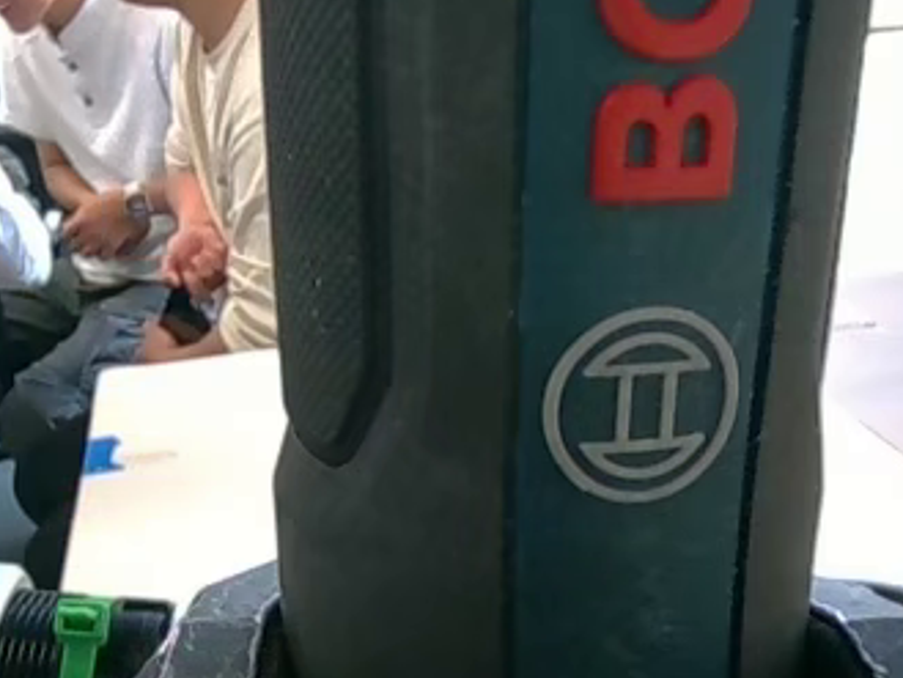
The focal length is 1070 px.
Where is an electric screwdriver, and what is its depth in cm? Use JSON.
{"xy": [566, 64], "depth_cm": 5.4}
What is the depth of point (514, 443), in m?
0.06
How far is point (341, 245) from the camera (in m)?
0.06
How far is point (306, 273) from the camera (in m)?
0.06
